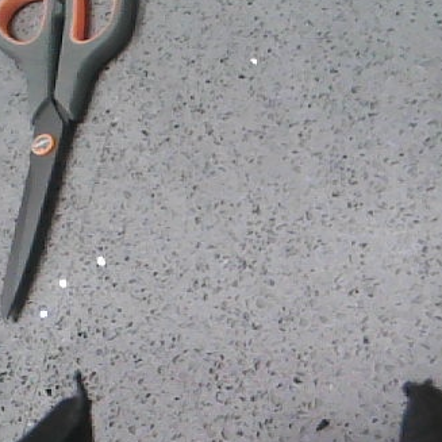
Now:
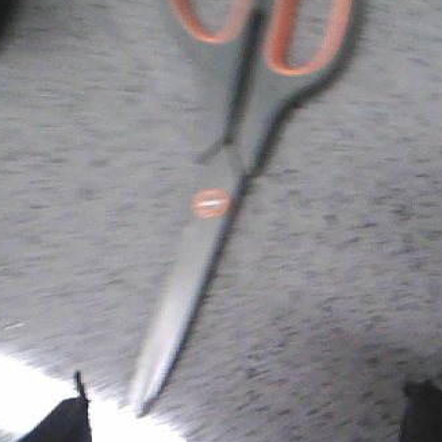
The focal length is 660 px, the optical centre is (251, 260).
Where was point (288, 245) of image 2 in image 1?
[112, 159]
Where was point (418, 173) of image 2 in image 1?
[200, 78]
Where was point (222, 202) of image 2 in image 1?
[51, 140]
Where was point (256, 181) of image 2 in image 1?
[80, 127]
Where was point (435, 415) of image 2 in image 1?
on the gripper
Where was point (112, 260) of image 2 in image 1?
out of view
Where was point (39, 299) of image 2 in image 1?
out of view
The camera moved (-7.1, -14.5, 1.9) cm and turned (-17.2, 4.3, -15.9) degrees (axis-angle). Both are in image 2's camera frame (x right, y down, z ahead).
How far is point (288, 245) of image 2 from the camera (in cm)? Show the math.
In image 1: (112, 159)
Lens distortion: small
Without the rotation = (112, 159) rotated by (17.2, -4.3, 15.9) degrees = (109, -110)
Disparity in y = -110 − 245 = -355 px
Pixels from centre = -110 − 260 = -370 px
Depth = (focal length × move down − pixels from centre × move ahead) / disparity = (660 × (-14.5) − (-370) × 1.9) / (-355) = (-9570 − (-703)) / (-355) = -8867 / (-355) = 25.0 cm
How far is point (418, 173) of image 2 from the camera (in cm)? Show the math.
In image 1: (200, 78)
Lens distortion: small
Without the rotation = (200, 78) rotated by (17.2, -4.3, 15.9) degrees = (229, -178)
Disparity in y = -178 − 173 = -351 px
Pixels from centre = -178 − 260 = -438 px
Depth = (focal length × move down − pixels from centre × move ahead) / disparity = (660 × (-14.5) − (-438) × 1.9) / (-351) = (-9570 − (-832.2)) / (-351) = -8737.8 / (-351) = 24.9 cm
